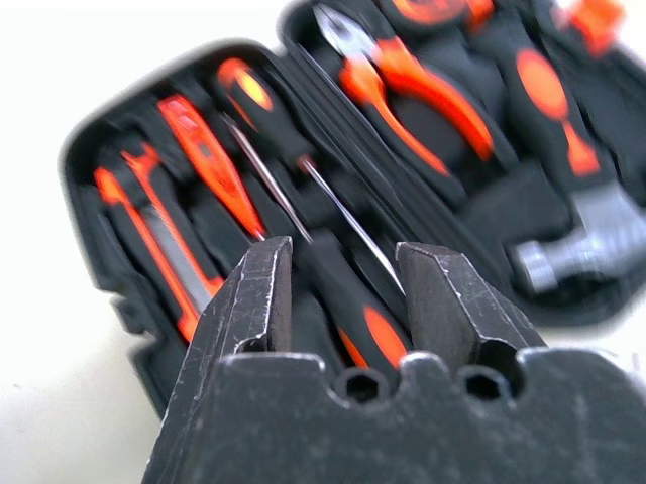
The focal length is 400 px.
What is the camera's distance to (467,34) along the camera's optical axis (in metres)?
0.216

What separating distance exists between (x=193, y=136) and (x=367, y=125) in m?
0.090

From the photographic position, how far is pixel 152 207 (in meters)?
0.202

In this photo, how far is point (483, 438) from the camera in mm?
50

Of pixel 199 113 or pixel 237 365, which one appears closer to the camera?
pixel 237 365

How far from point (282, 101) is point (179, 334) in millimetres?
128

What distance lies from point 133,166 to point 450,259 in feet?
0.596

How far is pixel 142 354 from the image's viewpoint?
17.1 cm

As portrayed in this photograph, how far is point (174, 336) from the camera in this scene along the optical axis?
7.05 inches

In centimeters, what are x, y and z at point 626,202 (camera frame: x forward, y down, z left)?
(17.5, -1.7, -13.7)

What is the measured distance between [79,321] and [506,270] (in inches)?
8.43

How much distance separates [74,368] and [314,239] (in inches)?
5.54

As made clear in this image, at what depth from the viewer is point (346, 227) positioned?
18.9cm

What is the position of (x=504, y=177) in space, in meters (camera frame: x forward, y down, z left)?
(0.188, -0.030, -0.088)

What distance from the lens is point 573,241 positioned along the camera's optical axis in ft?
0.562

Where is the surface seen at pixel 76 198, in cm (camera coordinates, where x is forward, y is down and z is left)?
(19.8, -2.1, 12.2)

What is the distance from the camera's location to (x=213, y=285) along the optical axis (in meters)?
0.182

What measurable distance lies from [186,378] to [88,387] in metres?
0.172

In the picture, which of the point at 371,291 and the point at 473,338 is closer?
the point at 473,338

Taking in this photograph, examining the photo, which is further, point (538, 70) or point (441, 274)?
point (538, 70)

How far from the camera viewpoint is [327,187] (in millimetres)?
193
